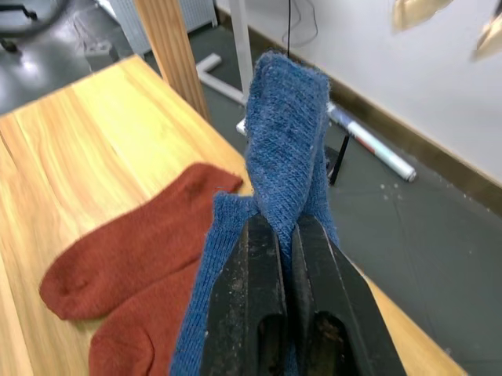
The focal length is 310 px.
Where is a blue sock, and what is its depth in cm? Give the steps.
Location: (288, 93)
Endpoints: (245, 156), (312, 170)
Size in pixels = √((312 - 245)² + (170 - 156)²) = 68 px
Actual size ≈ 2.2 cm
Distance = focal length · actual size / size in pixels = 310 · 2.2 / 68 = 10.0 cm
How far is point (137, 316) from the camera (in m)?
0.236
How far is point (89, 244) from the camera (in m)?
0.271
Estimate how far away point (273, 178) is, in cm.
8.9
